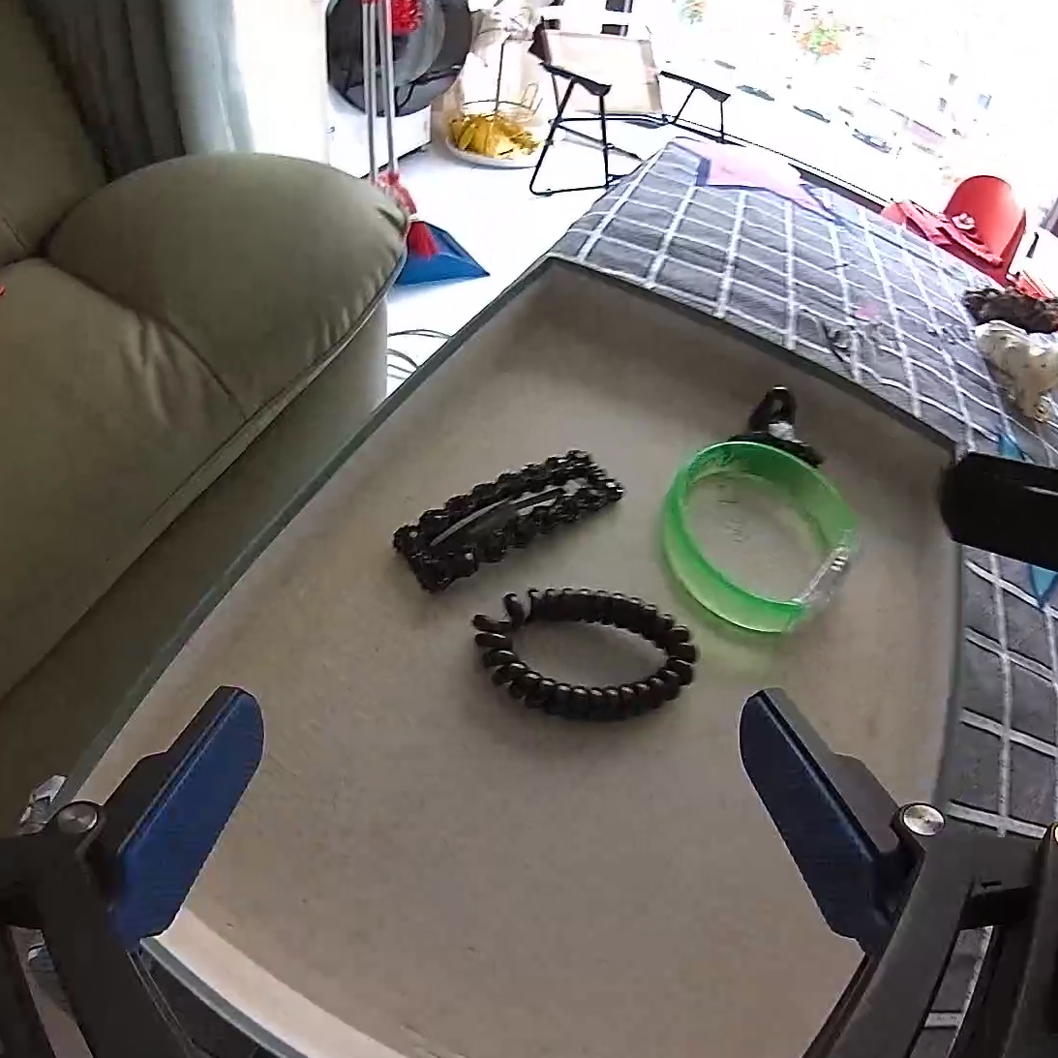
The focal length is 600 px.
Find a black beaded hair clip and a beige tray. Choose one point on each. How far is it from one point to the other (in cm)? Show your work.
Black beaded hair clip: at (501, 514), depth ≈ 19.8 cm
Beige tray: at (453, 891), depth ≈ 13.6 cm
Gap across the image ≈ 10.0 cm
Depth gap = 19.8 - 13.6 = 6.2 cm
Total distance = sqrt(gap across the image^2 + depth gap^2) = sqrt(10.0^2 + 6.2^2) = 11.8 cm
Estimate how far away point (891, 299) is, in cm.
35.3
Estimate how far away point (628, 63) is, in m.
1.309
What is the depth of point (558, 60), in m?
1.232
